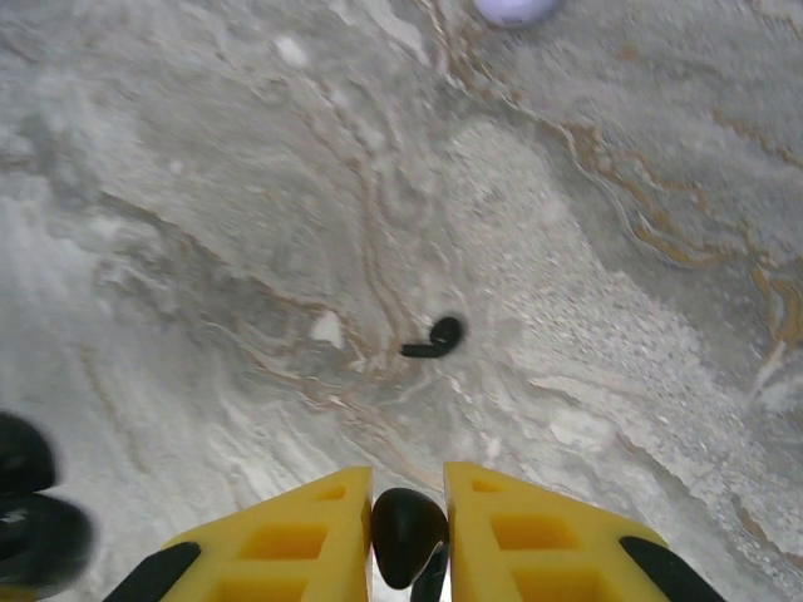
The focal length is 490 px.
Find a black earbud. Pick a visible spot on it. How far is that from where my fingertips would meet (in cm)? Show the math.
Where the fingertips would meet: pixel (408, 487), depth ~ 9.3 cm
Black earbud: pixel (447, 332), depth ~ 22.2 cm
Forward = object depth - fingertip depth = 22.2 - 9.3 = 12.9 cm
Right of the fingertips ~ 1.9 cm
Down from the fingertips ~ -2.1 cm
Total distance = sqrt(forward**2 + right**2 + down**2) = sqrt(12.9**2 + 1.9**2 + (-2.1)**2) = 13.2 cm
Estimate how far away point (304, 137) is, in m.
0.289
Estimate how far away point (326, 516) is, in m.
0.071
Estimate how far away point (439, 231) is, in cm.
23.9
